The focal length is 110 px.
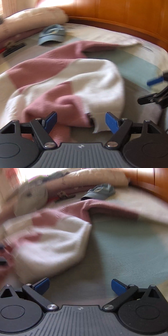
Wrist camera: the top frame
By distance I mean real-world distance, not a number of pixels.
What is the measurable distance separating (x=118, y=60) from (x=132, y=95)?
0.565ft

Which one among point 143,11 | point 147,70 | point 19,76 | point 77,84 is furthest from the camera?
point 143,11

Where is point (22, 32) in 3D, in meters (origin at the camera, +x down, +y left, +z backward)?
(-0.391, 0.457, -0.630)

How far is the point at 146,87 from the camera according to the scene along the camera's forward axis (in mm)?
291

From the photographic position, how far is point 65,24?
0.90 meters

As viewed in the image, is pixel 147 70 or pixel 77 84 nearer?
pixel 77 84

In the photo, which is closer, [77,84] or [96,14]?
[77,84]

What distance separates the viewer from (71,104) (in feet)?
0.64

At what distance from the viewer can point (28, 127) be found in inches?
3.32

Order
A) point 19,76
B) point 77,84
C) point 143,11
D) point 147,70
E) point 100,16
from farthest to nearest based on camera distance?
point 100,16 > point 143,11 > point 147,70 > point 19,76 > point 77,84

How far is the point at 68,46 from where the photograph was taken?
367 mm

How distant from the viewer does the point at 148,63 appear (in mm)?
385

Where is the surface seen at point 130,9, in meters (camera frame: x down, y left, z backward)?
(-0.532, -0.334, -0.559)

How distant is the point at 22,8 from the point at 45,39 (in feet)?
6.72

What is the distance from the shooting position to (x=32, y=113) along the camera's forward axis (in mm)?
176

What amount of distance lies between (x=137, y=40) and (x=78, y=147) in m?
0.70

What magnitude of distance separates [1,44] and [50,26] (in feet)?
1.21

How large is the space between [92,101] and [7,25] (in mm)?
766

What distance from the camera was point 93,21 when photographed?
0.79 m

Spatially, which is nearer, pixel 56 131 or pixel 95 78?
pixel 56 131

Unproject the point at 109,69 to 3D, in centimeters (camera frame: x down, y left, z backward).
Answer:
(-3.8, -6.8, -27.4)

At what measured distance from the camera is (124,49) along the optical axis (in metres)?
0.47

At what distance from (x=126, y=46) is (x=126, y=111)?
1.224 ft
